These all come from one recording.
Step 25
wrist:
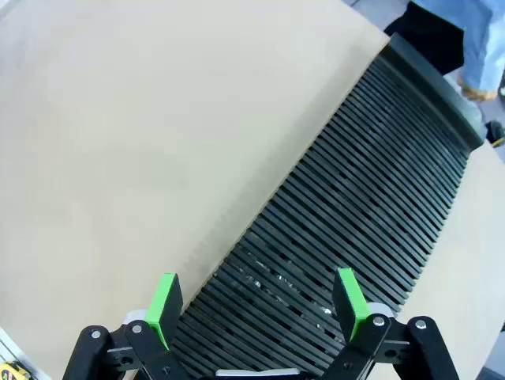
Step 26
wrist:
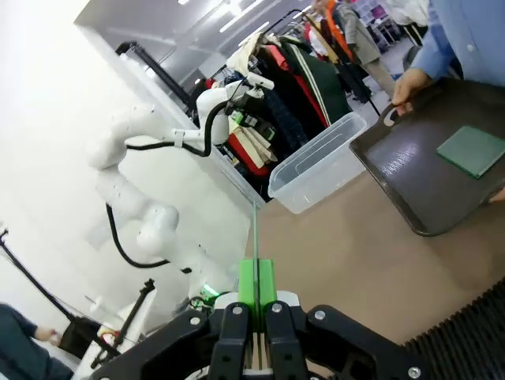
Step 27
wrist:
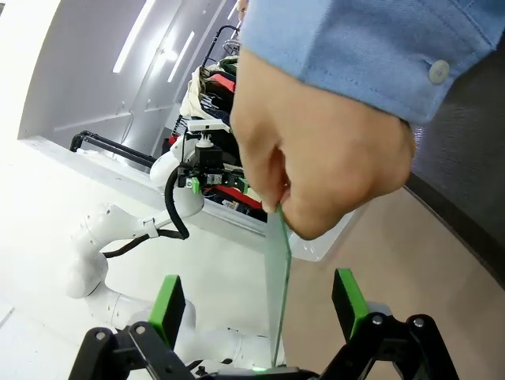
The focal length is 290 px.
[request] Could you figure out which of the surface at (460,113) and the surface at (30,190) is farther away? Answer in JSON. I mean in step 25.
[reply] {"answer": "surface at (460,113)"}
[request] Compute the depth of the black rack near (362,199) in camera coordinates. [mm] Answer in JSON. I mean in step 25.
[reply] {"answer_mm": 256}
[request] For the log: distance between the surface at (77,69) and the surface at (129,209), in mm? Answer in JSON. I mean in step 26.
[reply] {"answer_mm": 1579}
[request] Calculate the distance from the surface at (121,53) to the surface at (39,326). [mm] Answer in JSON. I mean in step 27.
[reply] {"answer_mm": 3035}
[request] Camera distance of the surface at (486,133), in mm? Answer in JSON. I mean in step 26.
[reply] {"answer_mm": 338}
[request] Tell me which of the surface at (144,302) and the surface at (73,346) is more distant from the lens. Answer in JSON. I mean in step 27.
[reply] {"answer": "surface at (73,346)"}
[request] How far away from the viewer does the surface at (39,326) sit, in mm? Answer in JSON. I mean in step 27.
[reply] {"answer_mm": 2114}
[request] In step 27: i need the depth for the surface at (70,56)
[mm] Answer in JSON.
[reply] {"answer_mm": 1744}
